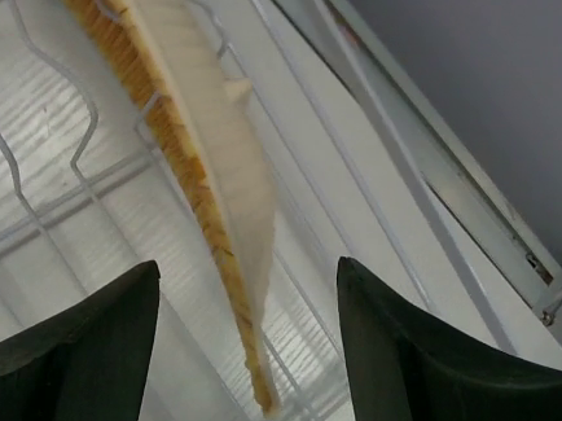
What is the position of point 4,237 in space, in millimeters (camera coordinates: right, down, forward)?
(-138, 14, 250)

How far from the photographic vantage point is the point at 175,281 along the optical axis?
0.908 feet

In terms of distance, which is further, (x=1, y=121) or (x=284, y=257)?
(x=284, y=257)

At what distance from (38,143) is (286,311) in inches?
6.41

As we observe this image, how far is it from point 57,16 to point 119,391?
227 millimetres

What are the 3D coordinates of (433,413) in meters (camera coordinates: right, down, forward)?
(0.019, 0.026, 0.066)

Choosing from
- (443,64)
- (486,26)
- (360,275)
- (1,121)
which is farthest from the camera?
(443,64)

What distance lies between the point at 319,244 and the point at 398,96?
0.383ft

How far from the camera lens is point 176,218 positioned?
0.916ft

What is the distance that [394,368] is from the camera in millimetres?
86

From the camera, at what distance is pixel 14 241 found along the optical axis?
0.824 feet

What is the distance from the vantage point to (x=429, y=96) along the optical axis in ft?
1.165

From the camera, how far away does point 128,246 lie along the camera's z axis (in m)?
0.270

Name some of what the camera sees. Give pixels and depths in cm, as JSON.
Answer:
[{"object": "leaf-shaped plate", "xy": [188, 137], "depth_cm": 15.2}]

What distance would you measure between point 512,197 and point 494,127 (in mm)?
67

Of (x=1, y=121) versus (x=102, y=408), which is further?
(x=1, y=121)

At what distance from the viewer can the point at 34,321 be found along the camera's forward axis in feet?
0.827

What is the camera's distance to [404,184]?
329mm
